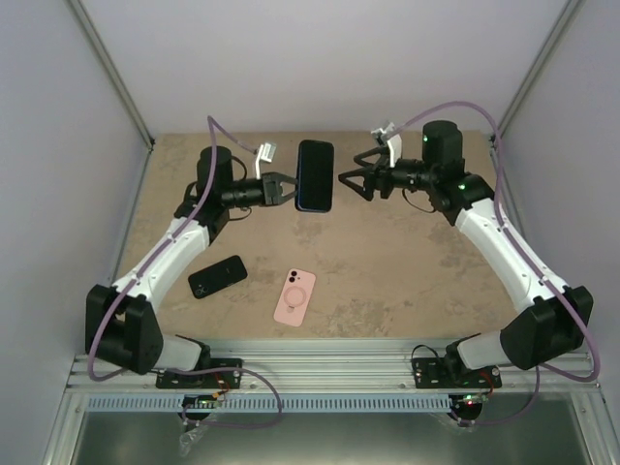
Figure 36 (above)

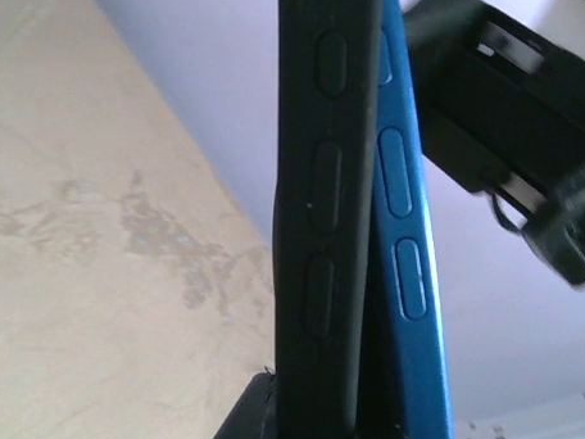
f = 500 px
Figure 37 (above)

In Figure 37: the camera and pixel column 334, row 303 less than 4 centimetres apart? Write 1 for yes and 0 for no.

0

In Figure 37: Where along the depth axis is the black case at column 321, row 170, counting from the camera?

6.0 centimetres

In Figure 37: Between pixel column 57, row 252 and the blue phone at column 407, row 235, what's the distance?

43.0 centimetres

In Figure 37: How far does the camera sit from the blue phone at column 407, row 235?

7.2 centimetres

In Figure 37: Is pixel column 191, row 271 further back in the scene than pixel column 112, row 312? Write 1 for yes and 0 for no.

1

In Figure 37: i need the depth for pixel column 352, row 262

6.3 centimetres

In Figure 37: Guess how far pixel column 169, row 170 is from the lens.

64.3 centimetres

